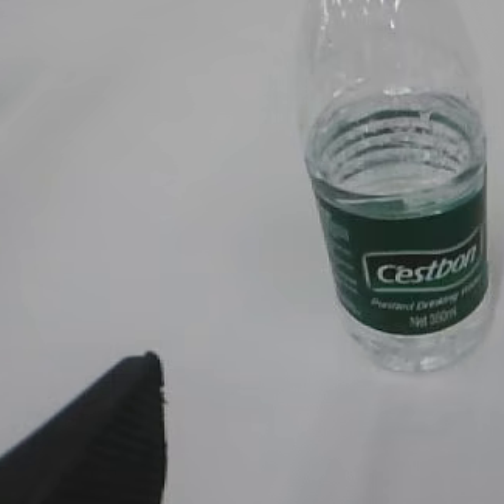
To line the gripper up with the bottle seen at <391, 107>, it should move 0.013 m right and 0.011 m up.
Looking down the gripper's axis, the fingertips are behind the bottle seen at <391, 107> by 0.116 m.
